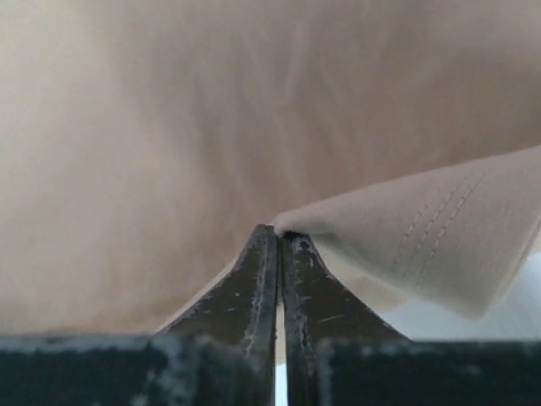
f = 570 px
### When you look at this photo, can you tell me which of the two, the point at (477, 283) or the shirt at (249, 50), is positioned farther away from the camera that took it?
The shirt at (249, 50) lies farther out.

